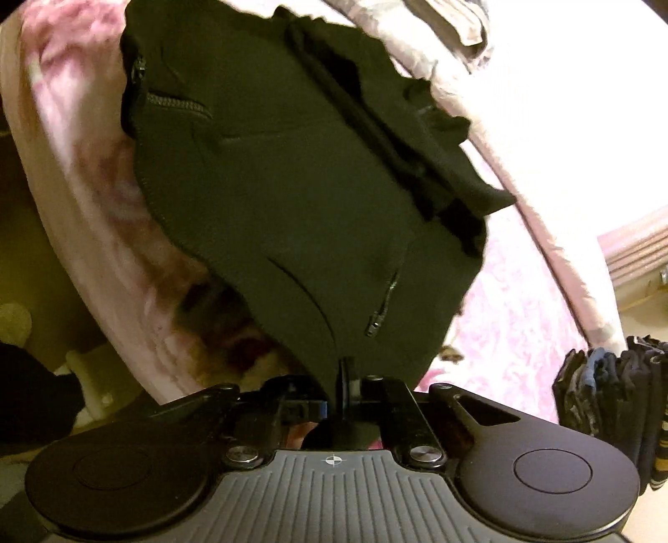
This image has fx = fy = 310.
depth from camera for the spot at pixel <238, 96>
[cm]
25.0 centimeters

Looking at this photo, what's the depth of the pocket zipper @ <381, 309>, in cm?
25.2 centimeters

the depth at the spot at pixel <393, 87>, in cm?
44.8 centimeters

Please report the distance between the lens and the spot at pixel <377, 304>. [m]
0.252 meters

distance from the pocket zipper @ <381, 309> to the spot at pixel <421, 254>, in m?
0.100 meters

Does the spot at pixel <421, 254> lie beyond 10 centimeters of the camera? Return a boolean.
true

